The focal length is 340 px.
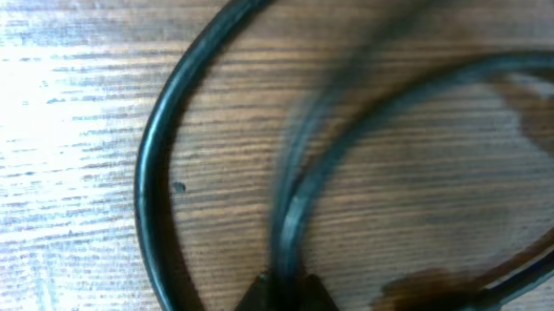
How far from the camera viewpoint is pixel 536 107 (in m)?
0.098

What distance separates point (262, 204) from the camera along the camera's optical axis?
0.093m

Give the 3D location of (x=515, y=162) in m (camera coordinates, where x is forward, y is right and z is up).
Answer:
(0.100, 0.072, -0.002)

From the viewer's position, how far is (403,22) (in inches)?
3.54

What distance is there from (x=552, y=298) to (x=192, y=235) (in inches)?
4.73

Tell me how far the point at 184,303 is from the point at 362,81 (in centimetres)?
7.8

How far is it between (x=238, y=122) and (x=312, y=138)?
0.066 feet

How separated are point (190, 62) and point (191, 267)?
0.054 metres

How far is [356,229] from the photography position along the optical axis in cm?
9.7

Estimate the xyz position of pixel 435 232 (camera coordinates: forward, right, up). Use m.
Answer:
(0.100, 0.048, -0.023)

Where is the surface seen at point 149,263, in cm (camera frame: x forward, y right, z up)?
(9.0, -3.3, -2.8)

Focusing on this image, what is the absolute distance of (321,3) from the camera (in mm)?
87

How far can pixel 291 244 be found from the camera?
9.5 cm

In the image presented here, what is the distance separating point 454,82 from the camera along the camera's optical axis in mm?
94

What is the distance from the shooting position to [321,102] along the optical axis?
3.57 inches

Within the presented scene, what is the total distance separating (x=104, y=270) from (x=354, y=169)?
0.238 feet

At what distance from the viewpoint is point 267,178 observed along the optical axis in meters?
0.092
